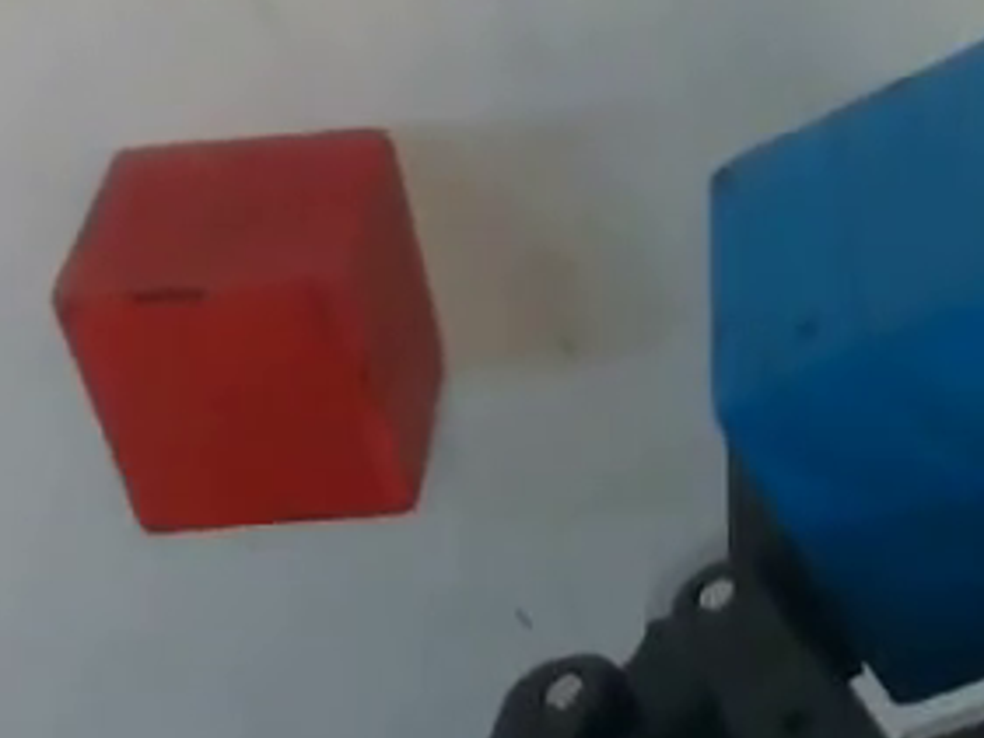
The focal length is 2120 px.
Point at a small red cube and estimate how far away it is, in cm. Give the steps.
Location: (246, 320)
Edge pixels: (233, 140), (264, 524)
Size in pixels = sqrt((264 - 233)**2 + (524 - 140)**2) = 385 px
Physical size ~ 6.8 cm
Distance from the camera = focal length * physical size / size in pixels = 2120 * 6.8 / 385 = 37.4 cm
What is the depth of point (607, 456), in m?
0.425
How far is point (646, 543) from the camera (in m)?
0.440
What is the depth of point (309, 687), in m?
0.469
